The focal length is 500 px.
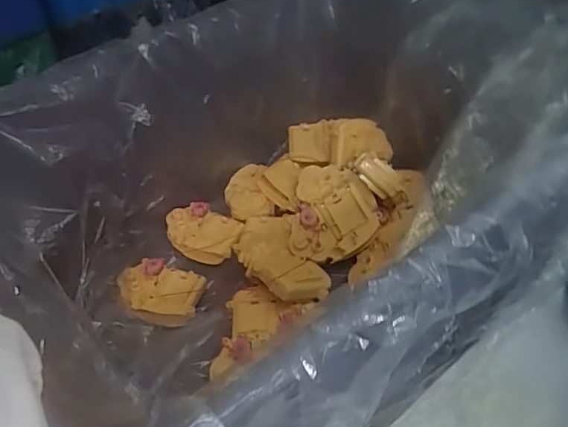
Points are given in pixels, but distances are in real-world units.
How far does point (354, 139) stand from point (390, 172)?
0.298 ft

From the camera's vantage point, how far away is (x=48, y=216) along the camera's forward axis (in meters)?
0.494

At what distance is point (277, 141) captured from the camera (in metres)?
0.709

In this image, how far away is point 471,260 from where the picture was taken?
0.300 metres

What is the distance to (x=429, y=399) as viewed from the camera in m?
0.368

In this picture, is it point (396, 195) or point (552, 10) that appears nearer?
point (552, 10)

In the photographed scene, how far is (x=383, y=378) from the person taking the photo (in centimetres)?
27.0

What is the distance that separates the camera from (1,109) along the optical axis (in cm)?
49.1

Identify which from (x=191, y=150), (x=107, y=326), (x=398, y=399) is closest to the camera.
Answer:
(x=398, y=399)

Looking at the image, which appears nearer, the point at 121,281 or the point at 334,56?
the point at 121,281

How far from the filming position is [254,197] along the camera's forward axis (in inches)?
25.86

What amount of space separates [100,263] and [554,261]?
0.474 m

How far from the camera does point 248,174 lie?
69.3 centimetres

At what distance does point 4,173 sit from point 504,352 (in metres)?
0.469

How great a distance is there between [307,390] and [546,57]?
0.379 metres

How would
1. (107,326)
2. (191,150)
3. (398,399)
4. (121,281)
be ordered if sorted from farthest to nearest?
(191,150) → (121,281) → (107,326) → (398,399)

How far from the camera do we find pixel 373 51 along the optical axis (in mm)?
659

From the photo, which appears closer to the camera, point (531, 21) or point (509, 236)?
point (509, 236)

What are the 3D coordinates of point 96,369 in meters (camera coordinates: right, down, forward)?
(-0.162, 0.135, 0.422)

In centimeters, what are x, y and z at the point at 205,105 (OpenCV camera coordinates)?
(-9.3, -12.4, 61.4)

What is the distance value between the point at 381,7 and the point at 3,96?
42.3 cm

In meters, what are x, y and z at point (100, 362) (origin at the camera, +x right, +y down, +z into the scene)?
(-0.159, 0.130, 0.425)

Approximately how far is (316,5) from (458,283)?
46.5 centimetres
